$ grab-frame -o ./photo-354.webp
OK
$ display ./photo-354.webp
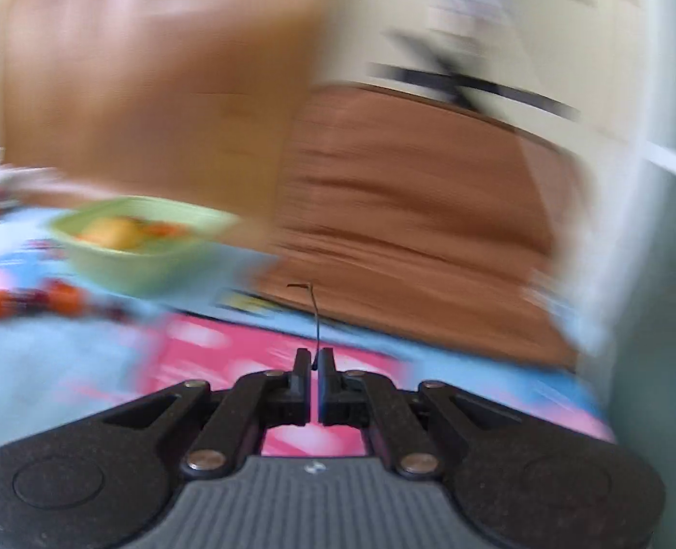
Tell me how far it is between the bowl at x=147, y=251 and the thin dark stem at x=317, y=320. The distance is about 16.2 cm.
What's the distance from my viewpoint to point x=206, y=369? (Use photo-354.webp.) Roughly 23.8 cm.
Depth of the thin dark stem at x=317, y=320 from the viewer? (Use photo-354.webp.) That's 32.1 cm.
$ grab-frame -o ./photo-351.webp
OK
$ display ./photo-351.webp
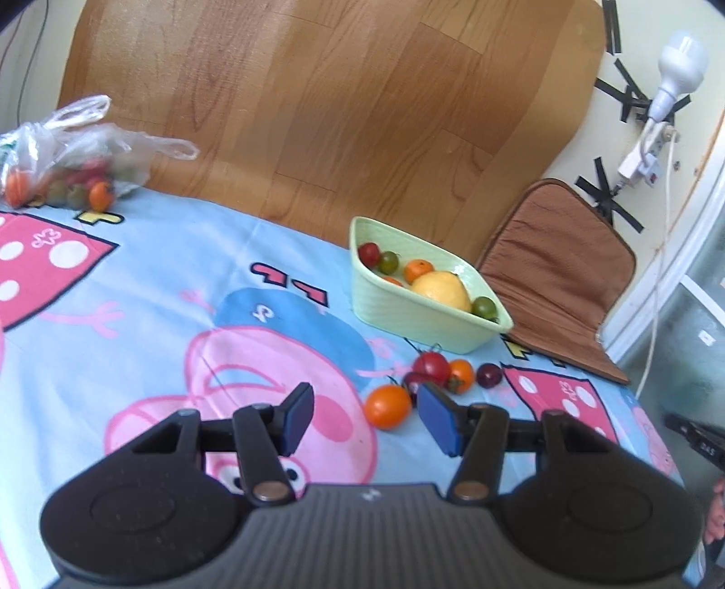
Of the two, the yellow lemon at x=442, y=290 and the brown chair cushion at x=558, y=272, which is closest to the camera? I'd say the yellow lemon.
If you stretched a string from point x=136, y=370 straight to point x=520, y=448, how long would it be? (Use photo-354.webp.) Roughly 24.2 cm.
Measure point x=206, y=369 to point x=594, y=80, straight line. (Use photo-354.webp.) Just about 56.3 cm.
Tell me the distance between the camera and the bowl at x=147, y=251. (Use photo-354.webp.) 27.8 cm, roughly.
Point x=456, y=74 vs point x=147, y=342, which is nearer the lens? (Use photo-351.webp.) Point x=147, y=342 is closest.
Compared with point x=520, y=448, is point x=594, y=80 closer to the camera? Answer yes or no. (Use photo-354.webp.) No
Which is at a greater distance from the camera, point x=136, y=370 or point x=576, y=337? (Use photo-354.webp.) Point x=576, y=337 is farther.
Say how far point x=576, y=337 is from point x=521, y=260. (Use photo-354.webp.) Just about 12.9 cm.
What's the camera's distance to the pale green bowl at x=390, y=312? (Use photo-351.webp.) 29.3 cm, roughly.
